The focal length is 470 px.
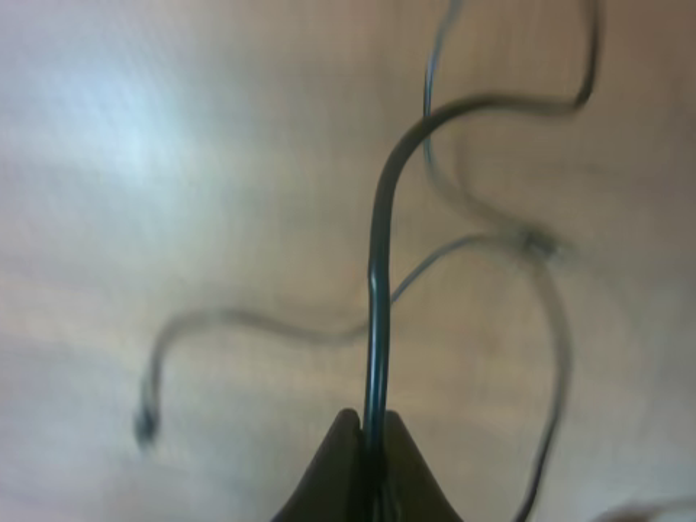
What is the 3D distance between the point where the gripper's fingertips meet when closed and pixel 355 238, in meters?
0.18

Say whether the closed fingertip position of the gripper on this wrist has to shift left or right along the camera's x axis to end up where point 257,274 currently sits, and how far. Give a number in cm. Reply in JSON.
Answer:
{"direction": "left", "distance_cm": 5.8}

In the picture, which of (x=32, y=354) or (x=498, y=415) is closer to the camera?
(x=498, y=415)

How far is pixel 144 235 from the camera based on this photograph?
0.29 metres

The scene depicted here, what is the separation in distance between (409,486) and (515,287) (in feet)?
0.71

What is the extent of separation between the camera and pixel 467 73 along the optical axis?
0.805 ft

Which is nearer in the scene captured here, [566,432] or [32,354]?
[566,432]

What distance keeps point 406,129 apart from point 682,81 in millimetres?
141

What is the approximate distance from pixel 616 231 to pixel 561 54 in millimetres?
97

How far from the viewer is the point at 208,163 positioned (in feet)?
0.92

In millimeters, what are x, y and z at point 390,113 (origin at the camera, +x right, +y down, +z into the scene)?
(24, -80, 256)

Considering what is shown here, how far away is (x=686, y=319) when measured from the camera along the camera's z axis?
246 millimetres

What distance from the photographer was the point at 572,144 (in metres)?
0.24

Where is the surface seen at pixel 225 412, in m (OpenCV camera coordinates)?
(-0.078, 0.097, 0.305)

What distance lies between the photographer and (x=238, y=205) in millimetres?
280

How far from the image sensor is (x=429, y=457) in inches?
11.24

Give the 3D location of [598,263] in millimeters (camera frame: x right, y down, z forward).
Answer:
(137, 1, 250)

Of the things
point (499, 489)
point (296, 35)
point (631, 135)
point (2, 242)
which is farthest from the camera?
point (2, 242)

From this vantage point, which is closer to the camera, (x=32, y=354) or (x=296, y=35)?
(x=296, y=35)

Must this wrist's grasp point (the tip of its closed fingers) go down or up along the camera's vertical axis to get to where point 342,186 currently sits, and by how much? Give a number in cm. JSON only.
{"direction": "up", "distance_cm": 7.7}

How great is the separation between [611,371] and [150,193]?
0.948 feet

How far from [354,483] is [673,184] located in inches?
9.78

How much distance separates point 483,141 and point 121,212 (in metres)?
0.22

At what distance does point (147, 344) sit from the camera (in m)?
0.31

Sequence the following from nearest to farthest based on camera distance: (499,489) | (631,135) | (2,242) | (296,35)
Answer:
1. (631,135)
2. (296,35)
3. (499,489)
4. (2,242)

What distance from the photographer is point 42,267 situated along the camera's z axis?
31.0cm

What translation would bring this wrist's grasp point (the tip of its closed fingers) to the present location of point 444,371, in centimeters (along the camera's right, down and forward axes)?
(5.3, 3.1, 18.0)
